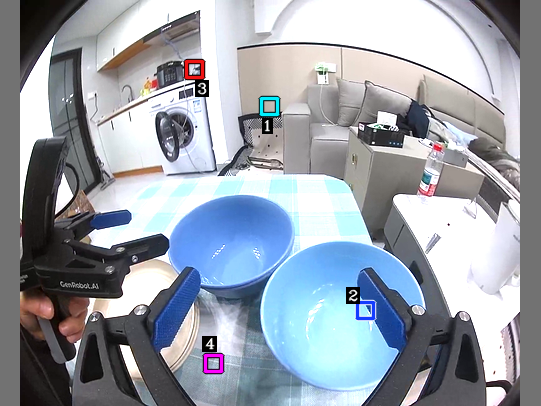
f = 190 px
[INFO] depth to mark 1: 174.6 centimetres.
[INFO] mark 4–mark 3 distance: 189.7 centimetres.
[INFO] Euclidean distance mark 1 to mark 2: 200.0 centimetres.
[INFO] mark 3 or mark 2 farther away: Mark 3.
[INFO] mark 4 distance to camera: 17.7 centimetres.
